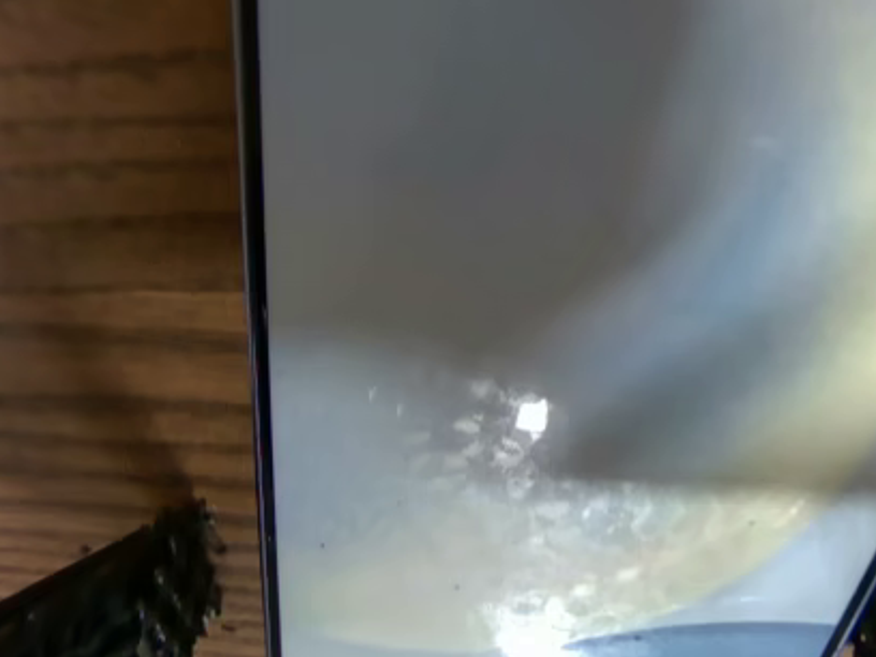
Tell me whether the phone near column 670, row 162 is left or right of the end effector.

right

